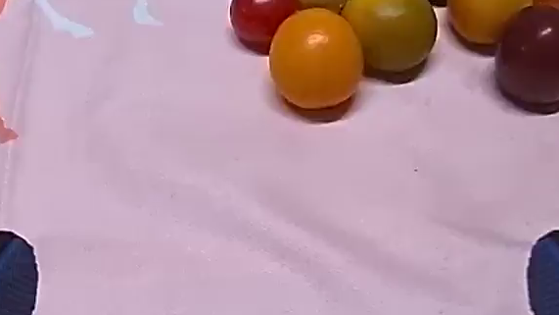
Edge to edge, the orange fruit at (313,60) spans 3.6 cm.
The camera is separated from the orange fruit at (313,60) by 22.7 cm.
